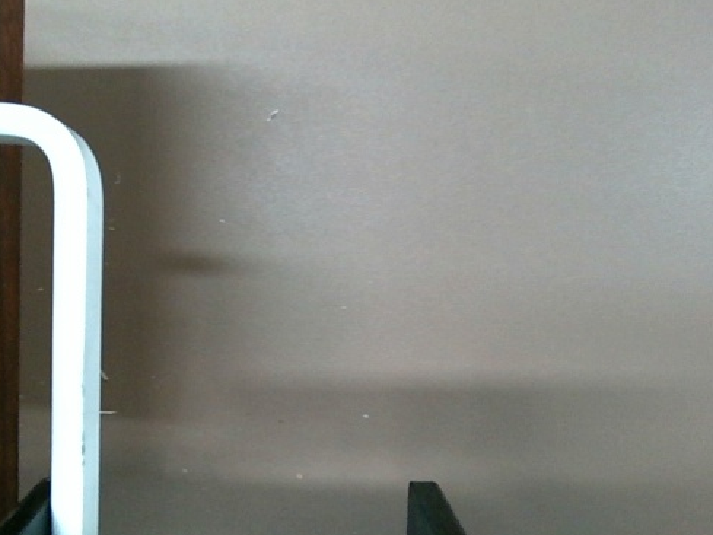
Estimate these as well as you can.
In 3D, how far are the fingertips from the handle at (76, 365)?
0.069 m.

